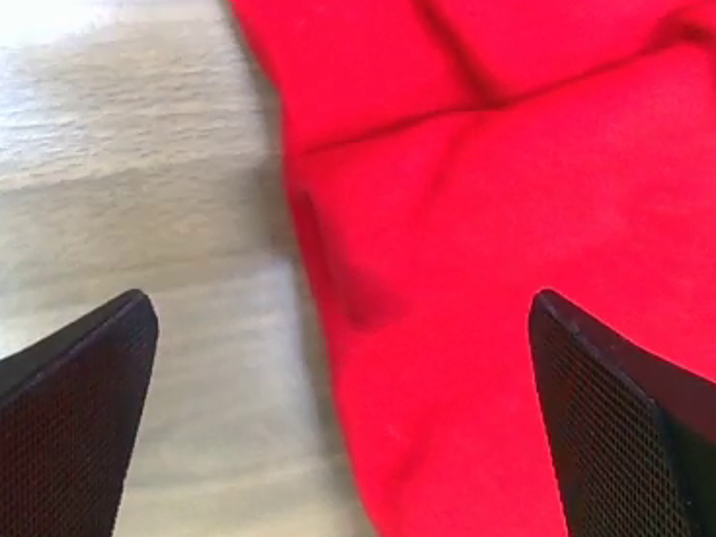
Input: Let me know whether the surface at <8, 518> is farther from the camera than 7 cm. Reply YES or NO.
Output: YES
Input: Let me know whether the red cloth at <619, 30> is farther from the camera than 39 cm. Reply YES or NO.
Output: NO
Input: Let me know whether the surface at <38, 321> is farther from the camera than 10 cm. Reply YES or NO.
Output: YES
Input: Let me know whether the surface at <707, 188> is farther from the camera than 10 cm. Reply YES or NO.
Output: YES
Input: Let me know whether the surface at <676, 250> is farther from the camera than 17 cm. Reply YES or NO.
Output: YES
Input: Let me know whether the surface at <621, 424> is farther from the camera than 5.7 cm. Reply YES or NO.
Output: YES
